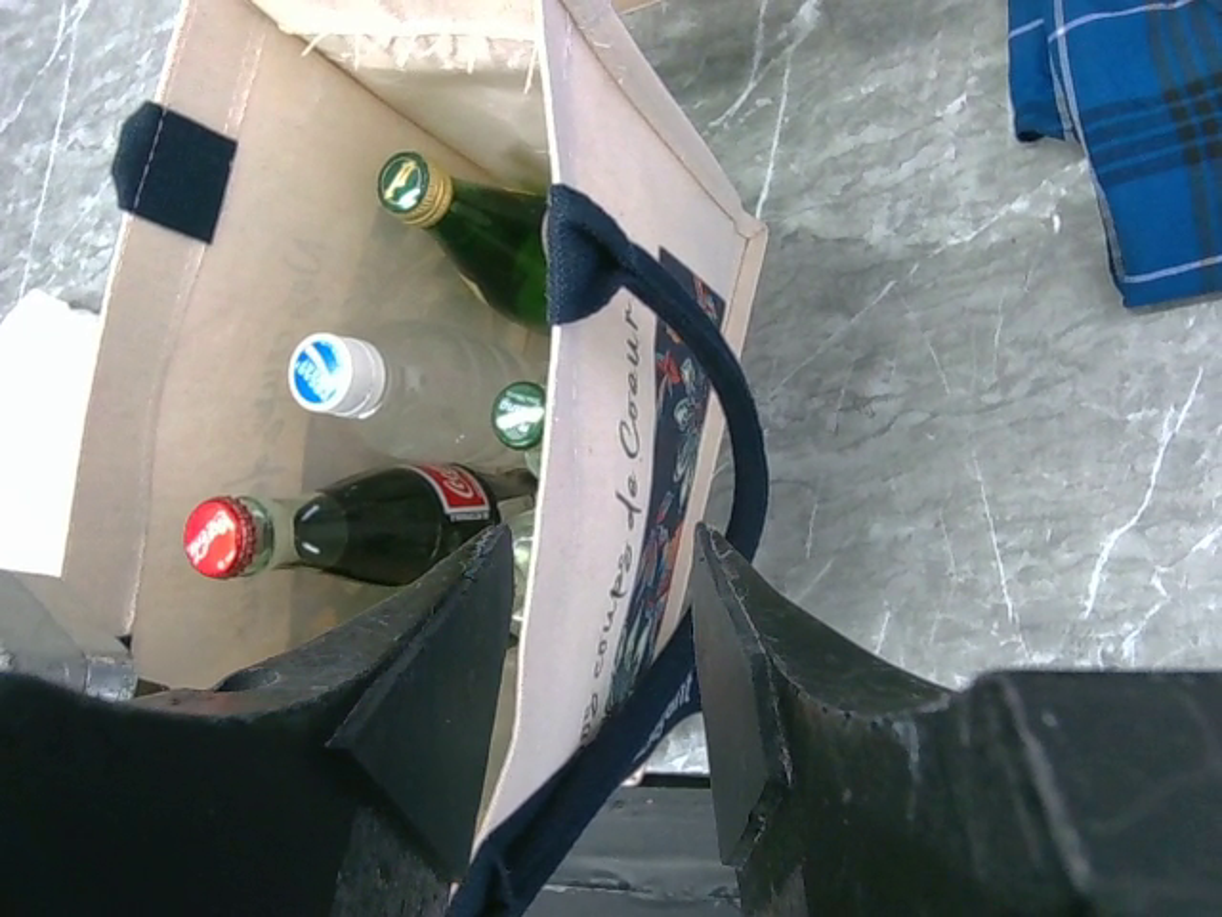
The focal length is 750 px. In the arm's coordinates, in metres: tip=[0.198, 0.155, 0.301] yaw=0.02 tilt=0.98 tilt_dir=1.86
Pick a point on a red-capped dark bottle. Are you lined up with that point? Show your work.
Red-capped dark bottle: pixel (379, 526)
Where the gripper would land if lowered vertically: (814, 515)
Error right in the image ~ -0.148 m
Error up in the image ~ -0.002 m
Image right, in the arm's axes = (cos(yaw), sin(yaw)) = (cos(0.02), sin(0.02)) = (1.000, 0.020)
Image up, in the arm's axes = (-sin(yaw), cos(yaw)) = (-0.020, 1.000)
Move = error right * image right + error up * image up = -0.148 * (1.000, 0.020) + (-0.002) * (-0.020, 1.000) = (-0.148, -0.005) m
New position = tip + move = (0.198, 0.155) + (-0.148, -0.005) = (0.050, 0.150) m
Length of the move = sqrt((-0.148)**2 + (-0.005)**2) = 0.148 m
Lined up (within 0.02 m)? 0.148 >= 0.02, so no
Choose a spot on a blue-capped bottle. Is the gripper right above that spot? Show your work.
Blue-capped bottle: pixel (417, 390)
Where the gripper would land if lowered vertically: (814, 515)
Error right in the image ~ -0.135 m
Error up in the image ~ 0.054 m
Image right, in the arm's axes = (cos(yaw), sin(yaw)) = (cos(0.02), sin(0.02)) = (1.000, 0.020)
Image up, in the arm's axes = (-sin(yaw), cos(yaw)) = (-0.020, 1.000)
Move = error right * image right + error up * image up = -0.135 * (1.000, 0.020) + 0.054 * (-0.020, 1.000) = (-0.136, 0.051) m
New position = tip + move = (0.198, 0.155) + (-0.136, 0.051) = (0.062, 0.206) m
Length of the move = sqrt((-0.136)**2 + 0.051**2) = 0.145 m
Lined up (within 0.02 m)? 0.145 >= 0.02, so no
